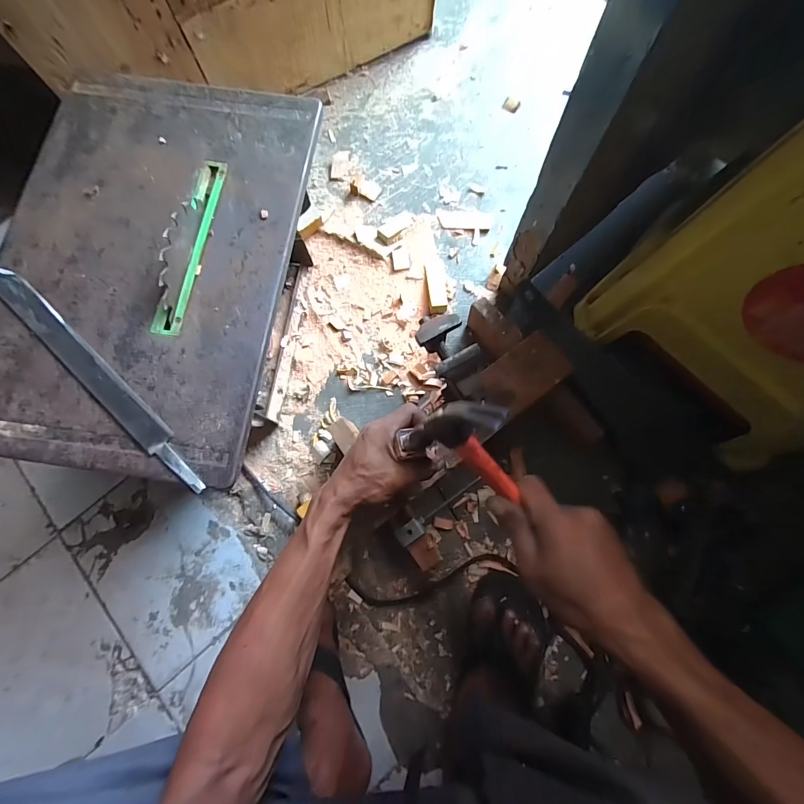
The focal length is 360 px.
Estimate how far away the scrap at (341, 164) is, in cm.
71.9
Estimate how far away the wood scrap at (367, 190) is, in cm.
71.1
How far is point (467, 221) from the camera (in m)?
0.684
